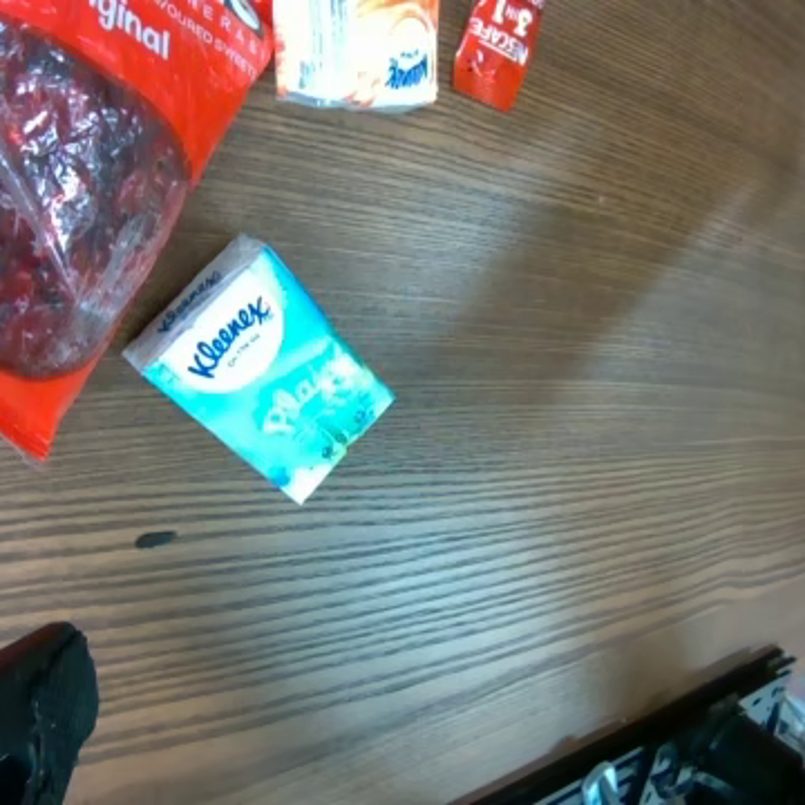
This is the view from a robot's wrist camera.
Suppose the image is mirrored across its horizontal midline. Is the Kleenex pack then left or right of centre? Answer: Left.
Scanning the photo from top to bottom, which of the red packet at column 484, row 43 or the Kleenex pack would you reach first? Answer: The red packet.
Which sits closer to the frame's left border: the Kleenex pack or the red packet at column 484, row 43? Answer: The Kleenex pack.
